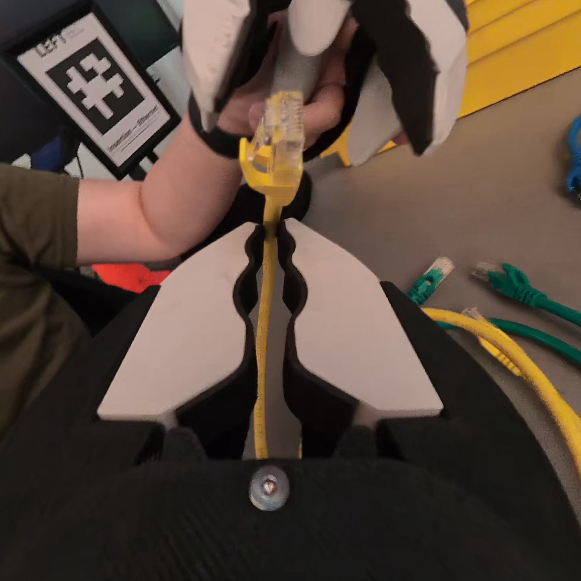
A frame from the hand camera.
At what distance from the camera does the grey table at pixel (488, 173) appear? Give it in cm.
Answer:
~27.8 centimeters.
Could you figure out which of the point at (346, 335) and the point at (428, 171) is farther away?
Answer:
The point at (428, 171).
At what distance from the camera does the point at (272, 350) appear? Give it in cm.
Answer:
~27.8 centimeters.
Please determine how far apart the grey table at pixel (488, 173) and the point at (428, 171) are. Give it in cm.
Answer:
~5.2 centimeters.
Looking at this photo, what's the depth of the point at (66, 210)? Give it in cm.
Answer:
~35.0 centimeters.
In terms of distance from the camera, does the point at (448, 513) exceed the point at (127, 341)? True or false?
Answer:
False.
